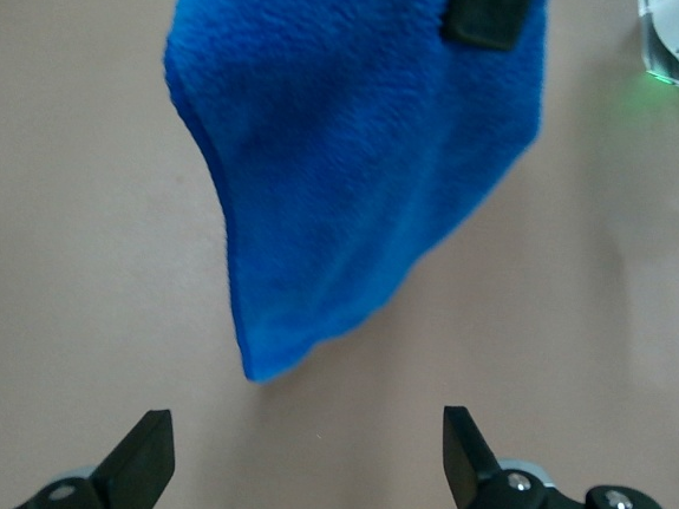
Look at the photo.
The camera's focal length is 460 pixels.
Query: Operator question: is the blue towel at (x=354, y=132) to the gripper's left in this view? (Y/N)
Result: N
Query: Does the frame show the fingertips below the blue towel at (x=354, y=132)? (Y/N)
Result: Y
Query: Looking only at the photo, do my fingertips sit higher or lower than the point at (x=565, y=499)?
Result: higher
